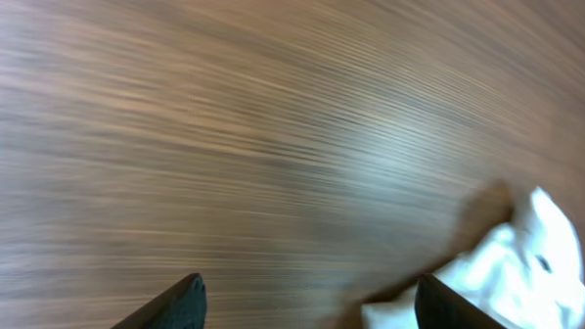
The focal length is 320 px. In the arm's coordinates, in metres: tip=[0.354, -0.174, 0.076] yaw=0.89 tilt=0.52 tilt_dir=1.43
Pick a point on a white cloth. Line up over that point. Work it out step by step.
White cloth: pixel (516, 277)
Where the gripper would land: (240, 210)
Error right in the image ≈ 0.209 m
Error up in the image ≈ -0.074 m
Image right, in the arm's axes = (cos(yaw), sin(yaw)) = (cos(0.89), sin(0.89)) = (0.629, 0.777)
Image up, in the arm's axes = (-sin(yaw), cos(yaw)) = (-0.777, 0.629)
Move = error right * image right + error up * image up = 0.209 * (0.629, 0.777) + (-0.074) * (-0.777, 0.629) = (0.189, 0.116) m
Goal = tip + move = (0.354, -0.174) + (0.189, 0.116) = (0.543, -0.058) m
Distance to move = sqrt(0.189^2 + 0.116^2) = 0.222 m
Lined up before moving (within 0.02 m)? 0.222 >= 0.02, so no
